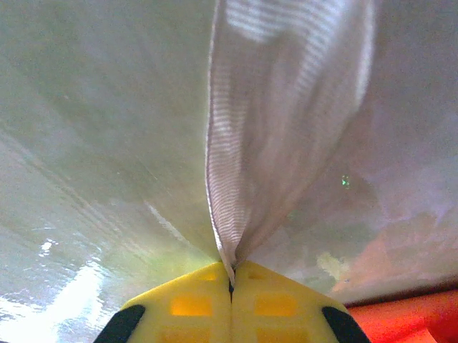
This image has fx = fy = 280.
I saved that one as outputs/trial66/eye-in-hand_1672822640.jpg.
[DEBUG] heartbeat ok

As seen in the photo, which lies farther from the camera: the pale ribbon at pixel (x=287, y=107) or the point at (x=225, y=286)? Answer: the point at (x=225, y=286)
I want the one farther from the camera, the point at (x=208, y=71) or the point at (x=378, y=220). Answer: the point at (x=378, y=220)
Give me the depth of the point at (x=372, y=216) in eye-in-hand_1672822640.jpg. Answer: 7.5 cm
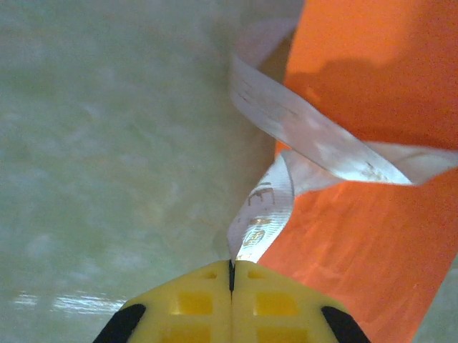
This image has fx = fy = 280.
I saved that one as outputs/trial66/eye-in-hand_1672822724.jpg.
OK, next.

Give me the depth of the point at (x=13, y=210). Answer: 15.6 cm
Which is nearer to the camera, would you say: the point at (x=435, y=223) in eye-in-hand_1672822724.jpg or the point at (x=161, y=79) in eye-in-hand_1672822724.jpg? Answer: the point at (x=161, y=79) in eye-in-hand_1672822724.jpg
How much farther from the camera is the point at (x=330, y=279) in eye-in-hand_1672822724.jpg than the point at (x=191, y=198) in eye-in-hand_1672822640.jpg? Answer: 14.7 cm
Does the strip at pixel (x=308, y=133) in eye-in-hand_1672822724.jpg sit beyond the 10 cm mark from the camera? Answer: yep
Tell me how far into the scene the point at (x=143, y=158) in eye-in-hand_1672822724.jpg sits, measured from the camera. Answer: 17.7 cm
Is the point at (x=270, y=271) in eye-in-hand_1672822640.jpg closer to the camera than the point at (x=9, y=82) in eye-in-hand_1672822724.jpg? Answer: yep
